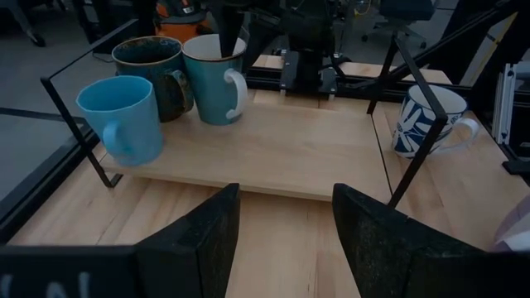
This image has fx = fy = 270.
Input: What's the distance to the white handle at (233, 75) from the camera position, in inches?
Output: 14.4
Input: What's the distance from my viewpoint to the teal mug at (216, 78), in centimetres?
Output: 37.4
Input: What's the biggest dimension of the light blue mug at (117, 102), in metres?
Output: 0.120
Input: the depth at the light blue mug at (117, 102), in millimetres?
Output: 362
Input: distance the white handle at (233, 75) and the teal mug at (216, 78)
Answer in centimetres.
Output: 2.6
